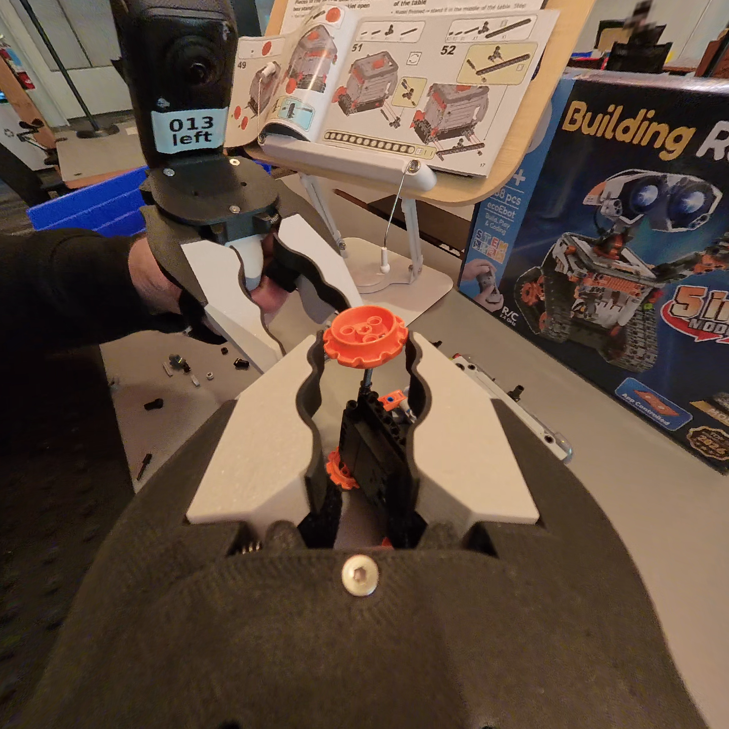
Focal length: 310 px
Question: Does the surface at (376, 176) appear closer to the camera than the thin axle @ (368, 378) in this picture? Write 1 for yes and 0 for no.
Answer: 0

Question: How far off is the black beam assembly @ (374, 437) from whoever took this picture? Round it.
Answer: 18 cm

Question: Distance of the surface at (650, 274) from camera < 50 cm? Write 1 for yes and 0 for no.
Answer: 1

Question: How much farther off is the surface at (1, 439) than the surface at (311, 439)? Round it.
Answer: 20 cm

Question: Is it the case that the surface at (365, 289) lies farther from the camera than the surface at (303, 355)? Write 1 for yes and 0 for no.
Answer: 1

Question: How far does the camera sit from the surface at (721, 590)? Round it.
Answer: 21 cm

